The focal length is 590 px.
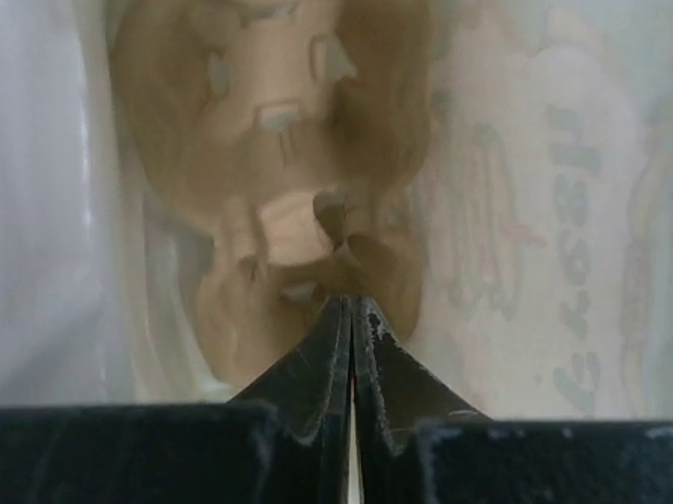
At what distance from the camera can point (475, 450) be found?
3.2 cm

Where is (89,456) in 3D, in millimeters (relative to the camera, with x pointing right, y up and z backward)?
(-13, -11, -33)

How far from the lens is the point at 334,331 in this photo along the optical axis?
0.368ft

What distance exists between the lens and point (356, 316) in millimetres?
122

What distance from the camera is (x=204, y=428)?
34 millimetres

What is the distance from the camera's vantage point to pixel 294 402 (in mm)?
80

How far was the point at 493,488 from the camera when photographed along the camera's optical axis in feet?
0.101

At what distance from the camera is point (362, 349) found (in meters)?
0.103

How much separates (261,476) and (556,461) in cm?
1.6

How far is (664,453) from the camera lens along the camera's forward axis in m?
0.032

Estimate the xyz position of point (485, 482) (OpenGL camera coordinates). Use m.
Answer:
(0.008, -0.012, -0.031)

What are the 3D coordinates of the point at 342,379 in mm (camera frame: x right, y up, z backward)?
(1, -20, -92)

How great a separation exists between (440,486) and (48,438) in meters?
0.022

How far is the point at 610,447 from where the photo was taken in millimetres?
32
